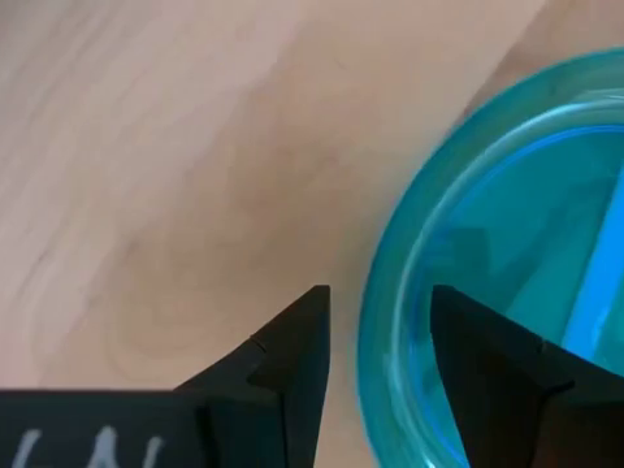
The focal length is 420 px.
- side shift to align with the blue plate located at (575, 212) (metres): right: 0.053
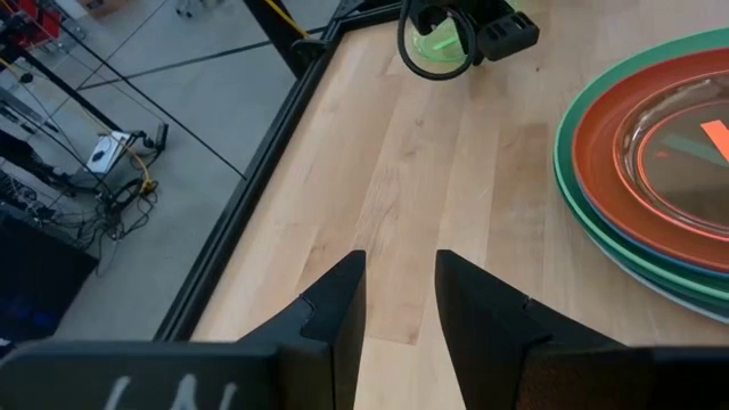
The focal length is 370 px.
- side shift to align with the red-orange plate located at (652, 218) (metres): right: 0.178
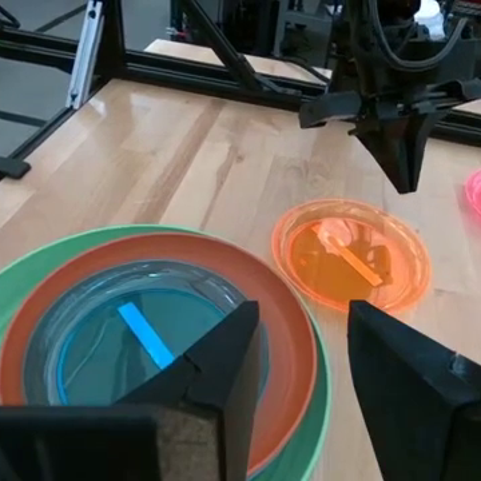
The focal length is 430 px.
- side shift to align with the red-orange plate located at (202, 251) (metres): left: 0.057
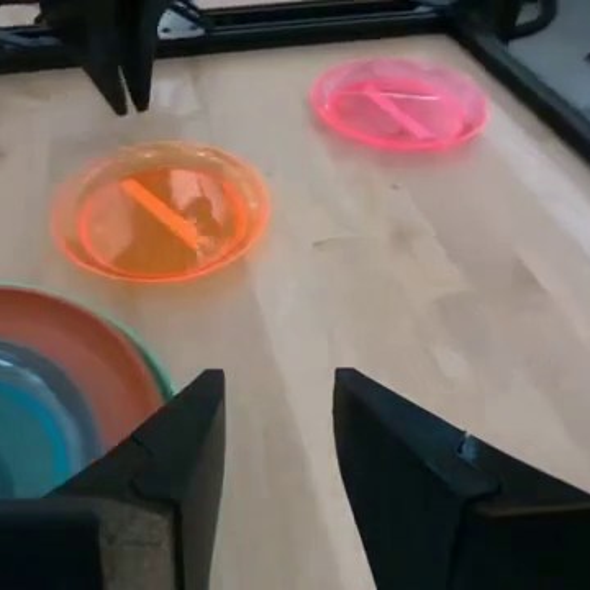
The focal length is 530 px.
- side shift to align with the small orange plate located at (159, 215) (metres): left: 0.060
